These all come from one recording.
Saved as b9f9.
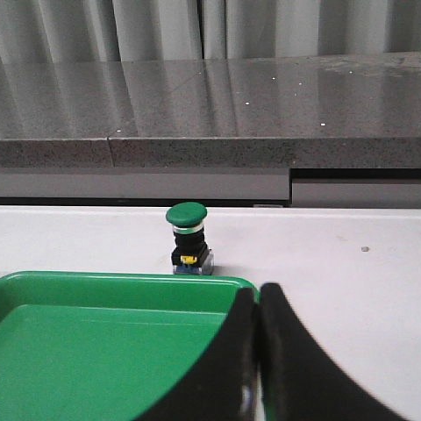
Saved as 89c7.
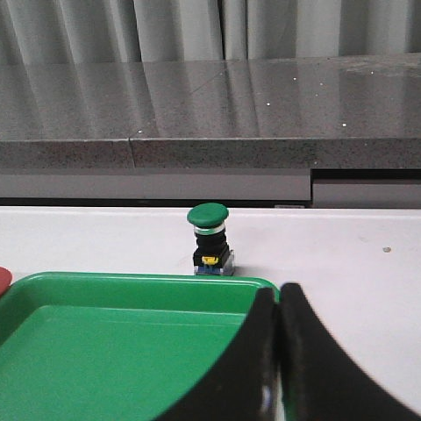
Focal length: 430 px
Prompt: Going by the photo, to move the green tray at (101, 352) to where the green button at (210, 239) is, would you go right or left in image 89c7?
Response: right

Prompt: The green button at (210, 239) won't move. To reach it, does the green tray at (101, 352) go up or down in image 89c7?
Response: up

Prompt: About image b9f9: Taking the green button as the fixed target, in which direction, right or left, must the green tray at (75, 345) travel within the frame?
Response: right

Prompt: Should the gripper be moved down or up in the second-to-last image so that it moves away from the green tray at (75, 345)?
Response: up

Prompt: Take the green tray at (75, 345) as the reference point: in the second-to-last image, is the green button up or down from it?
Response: up

